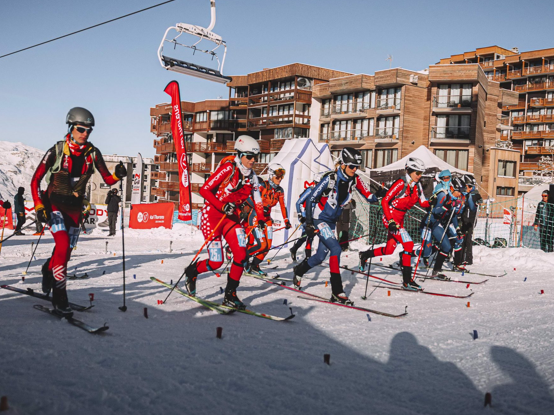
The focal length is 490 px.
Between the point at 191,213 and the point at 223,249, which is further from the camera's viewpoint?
the point at 191,213

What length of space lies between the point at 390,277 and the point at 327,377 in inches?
266

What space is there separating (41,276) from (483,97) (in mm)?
43366

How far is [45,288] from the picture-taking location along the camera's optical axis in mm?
6175

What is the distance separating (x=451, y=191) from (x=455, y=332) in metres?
5.72

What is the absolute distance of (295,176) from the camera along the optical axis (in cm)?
1810

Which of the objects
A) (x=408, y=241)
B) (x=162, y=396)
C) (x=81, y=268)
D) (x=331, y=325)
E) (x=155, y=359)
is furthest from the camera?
(x=81, y=268)

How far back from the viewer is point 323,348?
4703 millimetres

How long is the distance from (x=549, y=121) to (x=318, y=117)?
2946cm

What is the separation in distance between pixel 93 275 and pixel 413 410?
7400 mm

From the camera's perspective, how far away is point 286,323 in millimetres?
5776

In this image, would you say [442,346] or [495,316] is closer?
[442,346]

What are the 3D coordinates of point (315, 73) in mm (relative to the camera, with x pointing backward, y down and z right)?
(-53831, -14998, 4300)

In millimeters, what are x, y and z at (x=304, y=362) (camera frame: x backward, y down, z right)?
(-4199, 1341, 237)

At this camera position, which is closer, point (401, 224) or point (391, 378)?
point (391, 378)

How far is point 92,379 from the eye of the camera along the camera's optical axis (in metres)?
3.53

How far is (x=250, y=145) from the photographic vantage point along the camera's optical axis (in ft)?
21.9

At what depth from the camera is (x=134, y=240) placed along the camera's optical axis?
18199mm

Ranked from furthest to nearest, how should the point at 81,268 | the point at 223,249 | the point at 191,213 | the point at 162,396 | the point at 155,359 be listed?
the point at 191,213, the point at 81,268, the point at 223,249, the point at 155,359, the point at 162,396

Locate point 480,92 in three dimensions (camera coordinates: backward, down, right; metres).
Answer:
(-42.80, -10.34, 18.36)

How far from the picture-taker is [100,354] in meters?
4.14

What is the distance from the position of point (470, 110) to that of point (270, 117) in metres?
22.5

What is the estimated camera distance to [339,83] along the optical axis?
159ft
